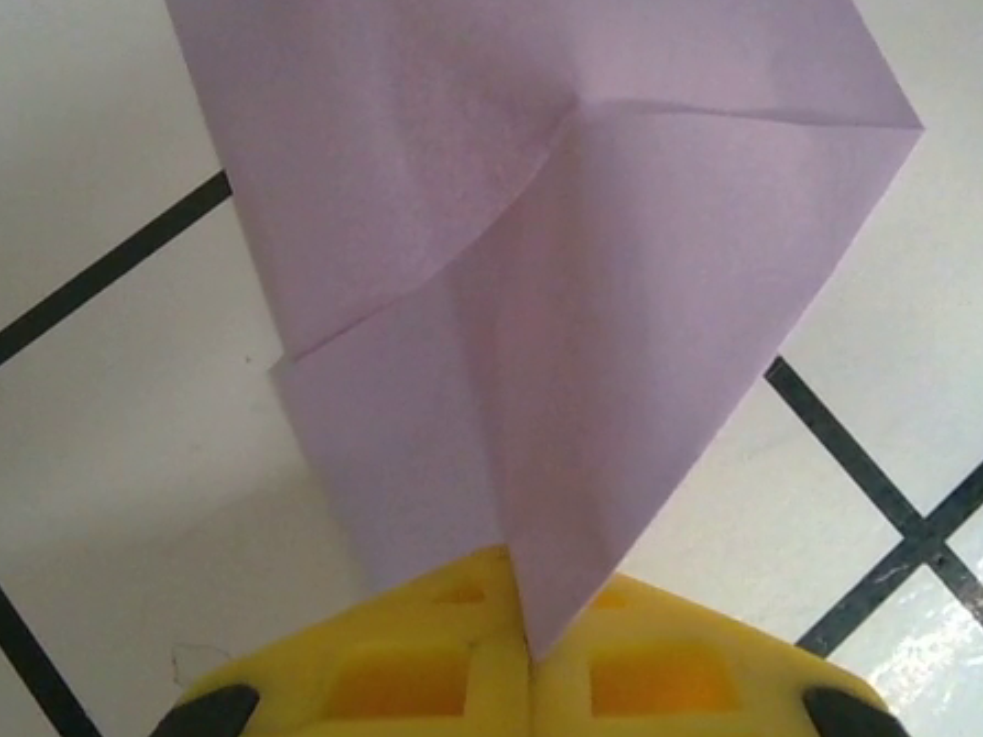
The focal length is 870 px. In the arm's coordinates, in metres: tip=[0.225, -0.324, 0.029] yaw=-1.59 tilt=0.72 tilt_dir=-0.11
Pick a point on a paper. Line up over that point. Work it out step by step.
Paper: pixel (557, 108)
Going straight down, the gripper lands at: (505, 580)
Offset right in the image ≈ 0.008 m
Offset up in the image ≈ 0.066 m
Image right, in the arm's axes = (cos(yaw), sin(yaw)) = (cos(-1.59), sin(-1.59)) = (-0.019, -1.000)
Image up, in the arm's axes = (-sin(yaw), cos(yaw)) = (1.000, -0.019)
Move = offset right * image right + offset up * image up = 0.008 * (-0.019, -1.000) + 0.066 * (1.000, -0.019) = (0.066, -0.009) m
Goal = tip + move = (0.225, -0.324) + (0.066, -0.009) = (0.291, -0.333) m
Length of the move = sqrt(0.066^2 + (-0.009)^2) = 0.067 m
Lined up before moving (within 0.02 m)? 0.067 >= 0.02, so no
